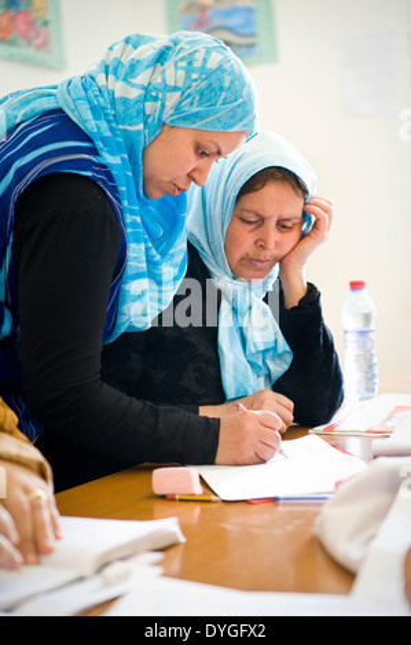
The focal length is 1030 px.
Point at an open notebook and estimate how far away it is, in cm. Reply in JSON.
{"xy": [285, 472], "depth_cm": 146.0}
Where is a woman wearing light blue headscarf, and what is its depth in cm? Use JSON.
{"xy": [239, 316], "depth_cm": 190.5}
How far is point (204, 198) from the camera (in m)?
1.94
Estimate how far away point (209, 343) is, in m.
1.86
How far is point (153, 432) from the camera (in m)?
1.45
